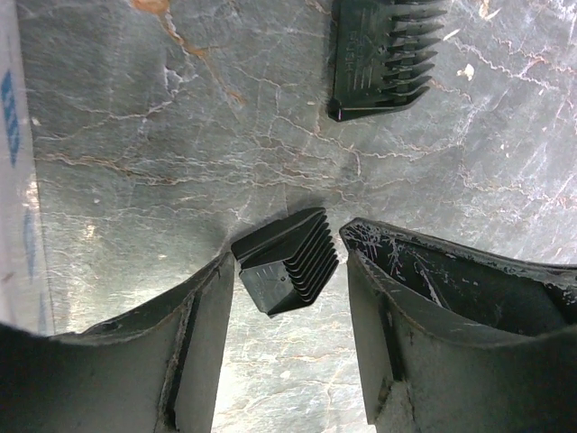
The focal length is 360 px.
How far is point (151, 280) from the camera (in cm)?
14.4
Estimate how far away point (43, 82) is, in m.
0.093
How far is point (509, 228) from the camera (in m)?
0.263
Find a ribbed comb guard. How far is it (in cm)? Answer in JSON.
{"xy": [287, 259], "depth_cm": 14.8}
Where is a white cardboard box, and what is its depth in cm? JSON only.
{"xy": [24, 295], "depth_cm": 12.2}
